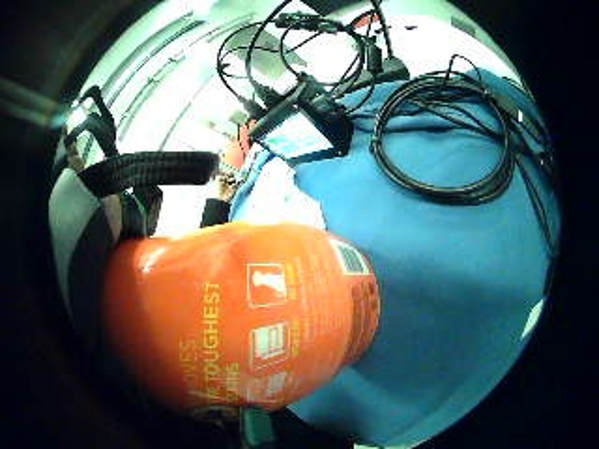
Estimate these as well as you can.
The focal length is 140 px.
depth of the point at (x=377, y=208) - 12.6cm
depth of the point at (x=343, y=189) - 16.0cm
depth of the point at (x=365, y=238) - 12.2cm
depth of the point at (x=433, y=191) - 8.7cm
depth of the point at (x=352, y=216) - 14.0cm
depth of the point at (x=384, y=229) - 11.3cm
